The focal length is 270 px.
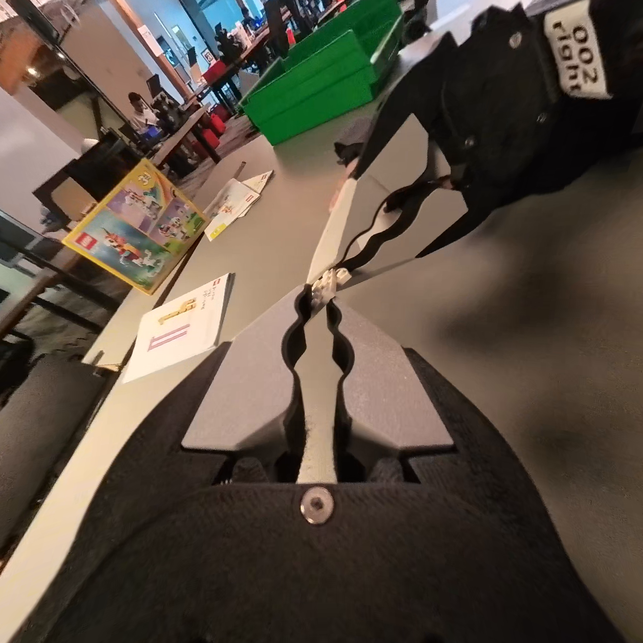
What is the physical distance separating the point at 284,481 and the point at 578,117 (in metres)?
0.331

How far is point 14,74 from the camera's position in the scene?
4.941 meters

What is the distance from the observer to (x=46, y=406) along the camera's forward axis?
1.342 feet

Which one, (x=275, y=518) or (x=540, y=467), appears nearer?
(x=275, y=518)

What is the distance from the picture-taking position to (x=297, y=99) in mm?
522

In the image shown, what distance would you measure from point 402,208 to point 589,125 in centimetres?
15.5

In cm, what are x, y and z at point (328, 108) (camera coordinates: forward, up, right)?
(52.3, 41.3, 1.4)

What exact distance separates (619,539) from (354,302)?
0.647ft

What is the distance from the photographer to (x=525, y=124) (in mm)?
143

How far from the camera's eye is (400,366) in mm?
87

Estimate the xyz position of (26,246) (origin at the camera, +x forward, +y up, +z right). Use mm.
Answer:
(1532, 427, -1675)

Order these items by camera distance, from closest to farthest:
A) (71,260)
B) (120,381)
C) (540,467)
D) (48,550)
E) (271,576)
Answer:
(271,576) → (540,467) → (48,550) → (120,381) → (71,260)

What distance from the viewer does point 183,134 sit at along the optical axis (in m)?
2.632

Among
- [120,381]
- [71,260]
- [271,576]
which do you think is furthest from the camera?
[71,260]

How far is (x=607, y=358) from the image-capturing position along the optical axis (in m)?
0.141

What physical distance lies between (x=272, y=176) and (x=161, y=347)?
1.254 ft

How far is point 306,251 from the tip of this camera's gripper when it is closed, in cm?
19.5

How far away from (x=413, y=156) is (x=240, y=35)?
16.614 feet

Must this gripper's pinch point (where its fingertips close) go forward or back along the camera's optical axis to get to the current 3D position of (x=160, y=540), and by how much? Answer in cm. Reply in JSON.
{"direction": "back", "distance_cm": 10.7}

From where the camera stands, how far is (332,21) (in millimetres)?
557

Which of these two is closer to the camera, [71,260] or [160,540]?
[160,540]

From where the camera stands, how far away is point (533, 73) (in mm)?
133

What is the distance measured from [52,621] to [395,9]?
0.814m

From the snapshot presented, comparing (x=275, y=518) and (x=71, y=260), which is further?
(x=71, y=260)

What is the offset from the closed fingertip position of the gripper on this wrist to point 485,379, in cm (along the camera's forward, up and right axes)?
(1.2, -5.0, 9.9)

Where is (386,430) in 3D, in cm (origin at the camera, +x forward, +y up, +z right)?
(6.8, -2.7, 1.6)

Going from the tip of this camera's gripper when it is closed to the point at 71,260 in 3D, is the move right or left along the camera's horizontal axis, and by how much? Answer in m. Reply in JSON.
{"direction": "left", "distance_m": 1.664}
